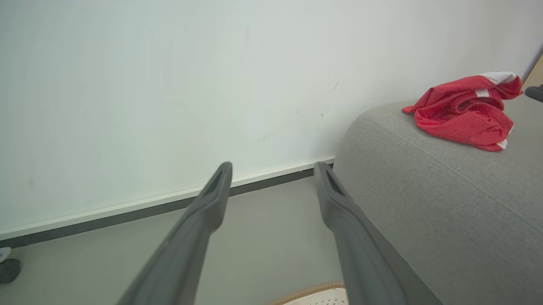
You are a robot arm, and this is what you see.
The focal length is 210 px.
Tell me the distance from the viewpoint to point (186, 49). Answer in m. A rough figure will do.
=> 0.42 meters
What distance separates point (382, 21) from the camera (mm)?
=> 543 millimeters
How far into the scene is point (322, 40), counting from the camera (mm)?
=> 513 millimeters
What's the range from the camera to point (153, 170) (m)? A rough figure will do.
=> 0.54 meters
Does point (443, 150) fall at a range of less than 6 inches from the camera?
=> no
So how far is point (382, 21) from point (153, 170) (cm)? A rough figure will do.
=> 74 centimeters
